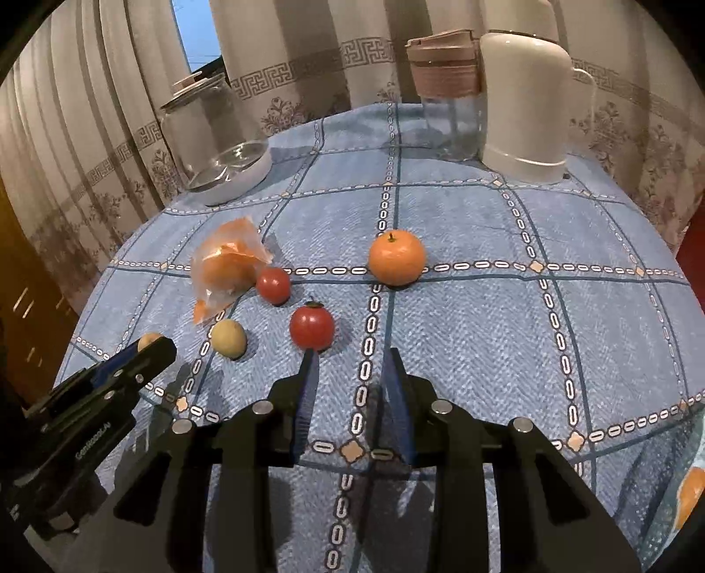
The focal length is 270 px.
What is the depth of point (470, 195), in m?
0.243
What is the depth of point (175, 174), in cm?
50.5
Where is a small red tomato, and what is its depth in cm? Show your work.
Location: (312, 327)
Edges: (290, 323), (334, 327)
Span in the image = sqrt((334 - 290)^2 + (327 - 323)^2) = 44 px
Actual span ≈ 2.7 cm
Distance from the camera = focal length * actual span / span in the image = 270 * 2.7 / 44 = 16.6 cm
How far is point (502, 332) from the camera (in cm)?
14.9
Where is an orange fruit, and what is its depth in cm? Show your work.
Location: (397, 253)
Edges: (369, 257), (425, 257)
Span in the image = 425 - 369 = 56 px
Actual span ≈ 3.9 cm
Distance from the camera = focal length * actual span / span in the image = 270 * 3.9 / 56 = 18.8 cm
